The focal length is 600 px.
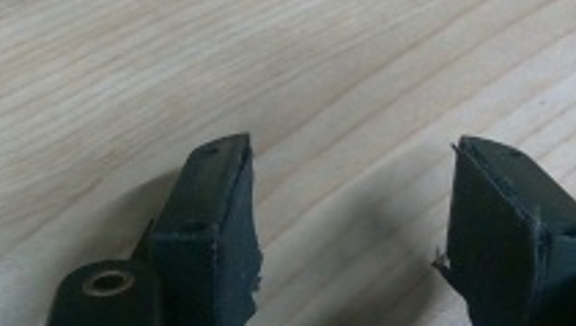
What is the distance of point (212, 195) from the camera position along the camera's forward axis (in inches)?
3.12

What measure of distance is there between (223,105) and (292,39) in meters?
0.023

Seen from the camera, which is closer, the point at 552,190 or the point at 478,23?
the point at 552,190

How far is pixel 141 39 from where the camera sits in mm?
129

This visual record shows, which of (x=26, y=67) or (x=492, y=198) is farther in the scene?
(x=26, y=67)

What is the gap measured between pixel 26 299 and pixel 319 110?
0.218ft

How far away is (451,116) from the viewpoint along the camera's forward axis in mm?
128

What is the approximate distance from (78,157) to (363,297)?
0.061 meters

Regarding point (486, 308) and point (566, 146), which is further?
point (566, 146)

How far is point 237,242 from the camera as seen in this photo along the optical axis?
8.1 centimetres

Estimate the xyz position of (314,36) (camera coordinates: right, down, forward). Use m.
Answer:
(0.006, -0.028, 0.133)

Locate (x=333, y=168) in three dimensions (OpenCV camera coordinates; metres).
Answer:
(0.009, 0.001, 0.120)

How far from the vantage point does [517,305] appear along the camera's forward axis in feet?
0.246

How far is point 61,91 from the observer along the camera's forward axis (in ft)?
0.400

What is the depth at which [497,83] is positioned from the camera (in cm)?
13.3

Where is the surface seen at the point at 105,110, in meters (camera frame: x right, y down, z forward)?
(-0.037, -0.011, 0.121)

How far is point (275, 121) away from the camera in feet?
0.405

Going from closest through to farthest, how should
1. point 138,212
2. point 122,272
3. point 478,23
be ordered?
point 122,272 < point 138,212 < point 478,23

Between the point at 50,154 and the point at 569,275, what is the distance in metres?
0.093

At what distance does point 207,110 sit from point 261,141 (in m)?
0.013

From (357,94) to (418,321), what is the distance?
49 millimetres

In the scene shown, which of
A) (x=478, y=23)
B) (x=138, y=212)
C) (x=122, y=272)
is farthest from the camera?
(x=478, y=23)

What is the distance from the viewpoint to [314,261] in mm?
112
